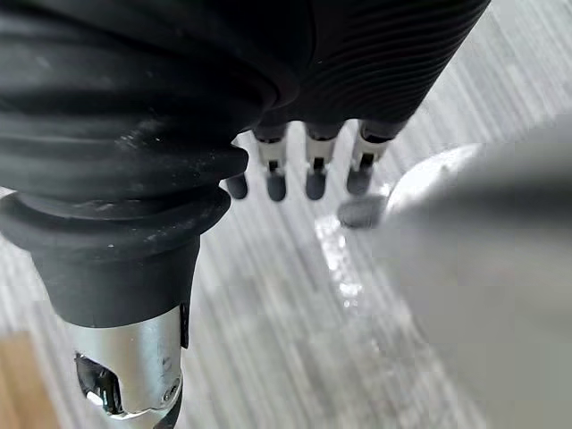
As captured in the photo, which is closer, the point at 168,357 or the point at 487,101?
the point at 168,357

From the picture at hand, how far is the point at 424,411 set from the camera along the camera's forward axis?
0.56 meters

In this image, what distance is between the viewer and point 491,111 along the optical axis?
0.57 meters

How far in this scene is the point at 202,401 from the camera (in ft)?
2.07

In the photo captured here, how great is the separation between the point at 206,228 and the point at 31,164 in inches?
1.38

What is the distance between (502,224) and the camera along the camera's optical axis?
161mm

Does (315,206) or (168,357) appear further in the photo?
(315,206)

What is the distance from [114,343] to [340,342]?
1.945 ft

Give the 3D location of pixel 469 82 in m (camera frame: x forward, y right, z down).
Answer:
(0.577, 0.415, -0.312)

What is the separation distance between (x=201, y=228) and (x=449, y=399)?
2.339 ft

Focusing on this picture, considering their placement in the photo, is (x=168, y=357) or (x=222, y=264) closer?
(x=168, y=357)

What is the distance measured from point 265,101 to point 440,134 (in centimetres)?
65.3

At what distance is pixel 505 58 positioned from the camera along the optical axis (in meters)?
0.57

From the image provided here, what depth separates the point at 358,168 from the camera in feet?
0.51

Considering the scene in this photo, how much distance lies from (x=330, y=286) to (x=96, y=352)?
0.56 m

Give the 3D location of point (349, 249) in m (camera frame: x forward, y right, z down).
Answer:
(0.586, 0.155, 0.051)

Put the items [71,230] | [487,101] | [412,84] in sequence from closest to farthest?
[71,230], [412,84], [487,101]

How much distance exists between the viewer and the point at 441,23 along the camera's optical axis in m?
0.06

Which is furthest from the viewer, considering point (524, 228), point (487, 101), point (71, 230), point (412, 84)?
point (487, 101)

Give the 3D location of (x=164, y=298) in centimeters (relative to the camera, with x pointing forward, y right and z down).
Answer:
(7.2, -3.0, 1.9)

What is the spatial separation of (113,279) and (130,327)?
0.02 m

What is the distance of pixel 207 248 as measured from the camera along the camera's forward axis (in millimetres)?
627

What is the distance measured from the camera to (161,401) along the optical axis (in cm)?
8.3
